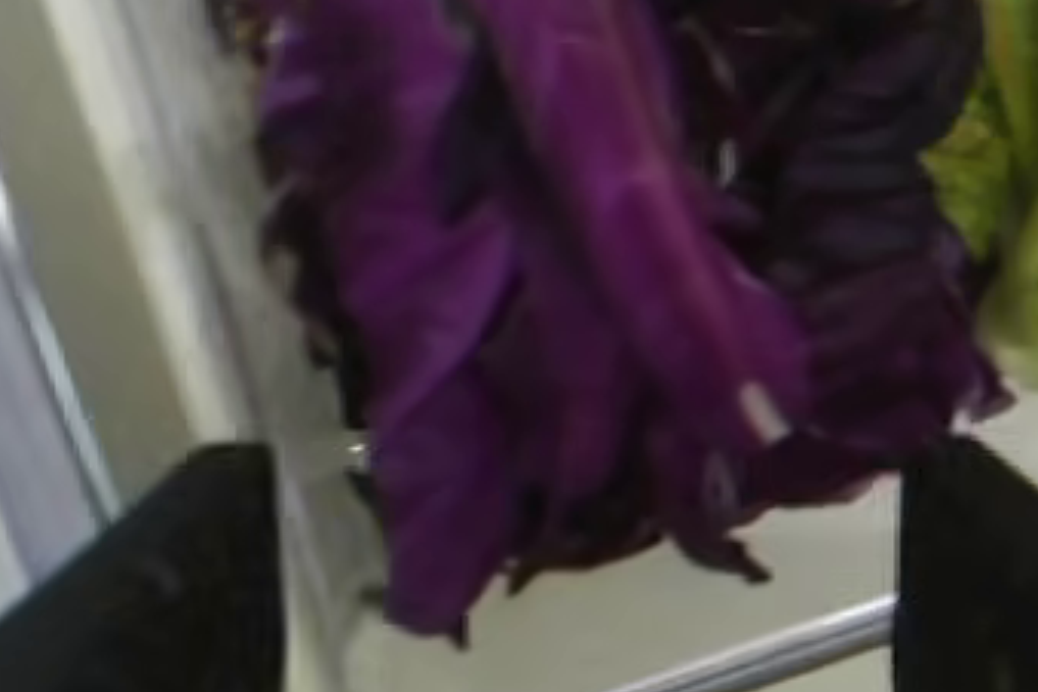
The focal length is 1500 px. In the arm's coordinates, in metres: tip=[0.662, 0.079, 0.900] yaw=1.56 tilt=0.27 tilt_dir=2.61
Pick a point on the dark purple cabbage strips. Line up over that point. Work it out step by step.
Dark purple cabbage strips: pixel (580, 182)
Spot straight below the gripper: (501, 326)
Gap right in the image ~ 0.009 m
Gap up in the image ~ 0.020 m
Image right, in the arm's axes = (cos(yaw), sin(yaw)) = (cos(1.56), sin(1.56)) = (0.011, 1.000)
Image up, in the arm's axes = (-sin(yaw), cos(yaw)) = (-1.000, 0.011)
Move = gap right * image right + gap up * image up = 0.009 * (0.011, 1.000) + 0.020 * (-1.000, 0.011) = (-0.020, 0.009) m
New position = tip + move = (0.662, 0.079) + (-0.020, 0.009) = (0.642, 0.088) m
Length of the move = sqrt((-0.020)**2 + 0.009**2) = 0.022 m
Already lined up (within 0.02 m)? 0.022 >= 0.02, so no
